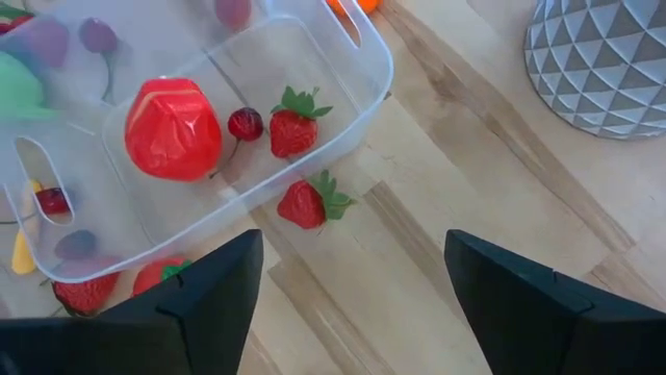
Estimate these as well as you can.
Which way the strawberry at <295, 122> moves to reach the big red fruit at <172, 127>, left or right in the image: left.
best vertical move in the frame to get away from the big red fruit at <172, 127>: down
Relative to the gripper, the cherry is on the left.
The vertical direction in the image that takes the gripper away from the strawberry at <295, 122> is down.
